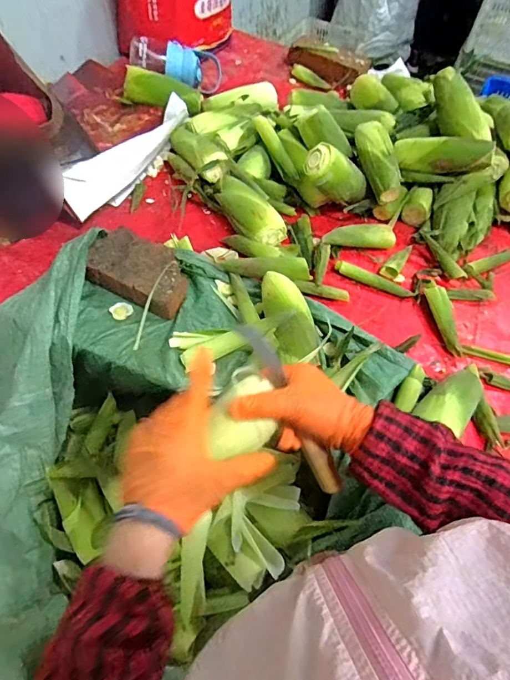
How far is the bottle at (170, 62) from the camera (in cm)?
107.2
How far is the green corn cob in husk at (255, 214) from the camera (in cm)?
82.9
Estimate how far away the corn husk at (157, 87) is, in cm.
100.8
